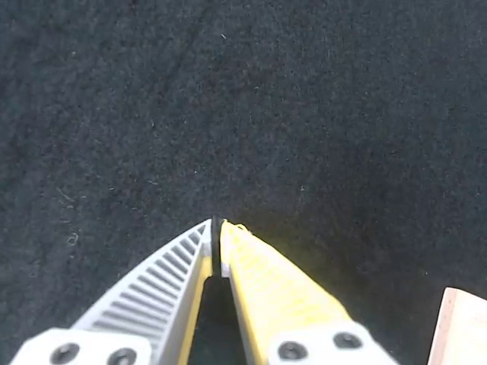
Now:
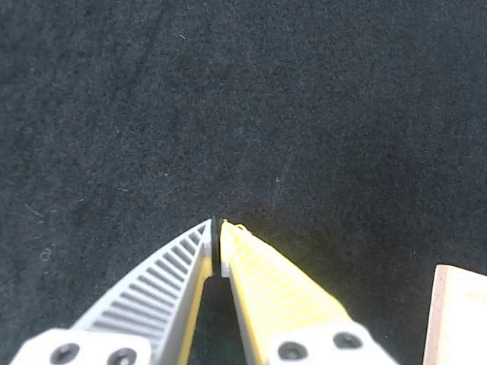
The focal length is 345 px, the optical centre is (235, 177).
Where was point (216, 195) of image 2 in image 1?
[242, 198]
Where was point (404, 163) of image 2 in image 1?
[425, 185]
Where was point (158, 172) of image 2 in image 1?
[188, 169]
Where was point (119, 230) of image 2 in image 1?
[145, 222]
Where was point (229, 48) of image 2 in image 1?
[267, 52]
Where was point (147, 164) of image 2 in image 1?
[178, 160]
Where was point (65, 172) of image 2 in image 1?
[98, 159]
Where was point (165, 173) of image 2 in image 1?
[195, 171]
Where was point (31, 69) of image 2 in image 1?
[72, 53]
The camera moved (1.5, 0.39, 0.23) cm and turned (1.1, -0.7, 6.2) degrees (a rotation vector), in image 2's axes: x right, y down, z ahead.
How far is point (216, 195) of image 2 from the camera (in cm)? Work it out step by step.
Same point in image 1: (242, 198)
Lens distortion: small
With the camera's turn undone = (242, 198) rotated by (-1.1, 0.7, -6.2) degrees = (249, 204)
Disparity in x = 249 - 216 = 33 px
Pixels from centre = 249 - 235 = 14 px
Depth = (focal length · move right - pixels from centre · move ahead) / disparity = (345 · 1.5 - 14 · 0.23) / 33 = (517.5 - 3.22) / 33 = 514.28 / 33 = 15.6 cm
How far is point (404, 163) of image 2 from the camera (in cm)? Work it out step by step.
Same point in image 1: (425, 185)
Lens distortion: small
With the camera's turn undone = (425, 185) rotated by (-1.1, 0.7, -6.2) degrees = (431, 171)
Disparity in x = 431 - 404 = 27 px
Pixels from centre = 431 - 235 = 196 px
Depth = (focal length · move right - pixels from centre · move ahead) / disparity = (345 · 1.5 - 196 · 0.23) / 27 = (517.5 - 45.08) / 27 = 472.42 / 27 = 17.5 cm
